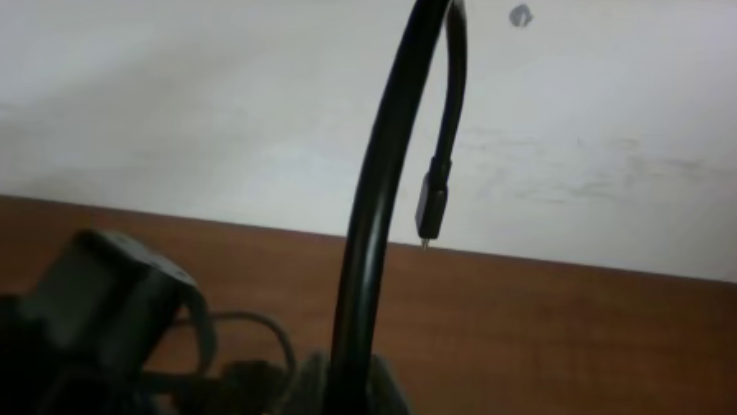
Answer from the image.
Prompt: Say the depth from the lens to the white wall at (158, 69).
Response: 501 mm.

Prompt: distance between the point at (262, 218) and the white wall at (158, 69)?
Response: 237 mm.

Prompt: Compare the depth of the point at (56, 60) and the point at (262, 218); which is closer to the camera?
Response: The point at (56, 60).

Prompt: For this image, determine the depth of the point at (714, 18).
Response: 403 mm.

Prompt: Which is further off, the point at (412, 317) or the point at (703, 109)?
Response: The point at (412, 317).

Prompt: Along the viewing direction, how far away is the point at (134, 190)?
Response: 661 mm.

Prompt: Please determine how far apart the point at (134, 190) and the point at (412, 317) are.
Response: 377 mm.

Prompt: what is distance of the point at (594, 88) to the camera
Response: 465 mm.

